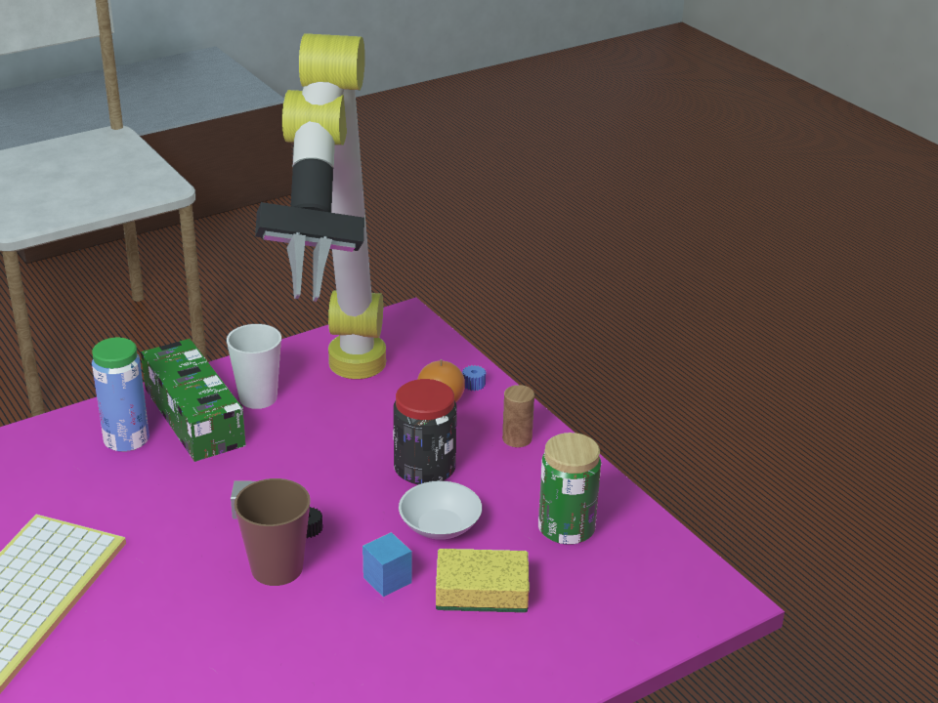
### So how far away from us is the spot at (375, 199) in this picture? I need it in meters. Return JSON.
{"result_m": 4.04}

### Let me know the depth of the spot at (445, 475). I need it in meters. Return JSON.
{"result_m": 1.93}

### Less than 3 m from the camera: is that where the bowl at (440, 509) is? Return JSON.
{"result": true}

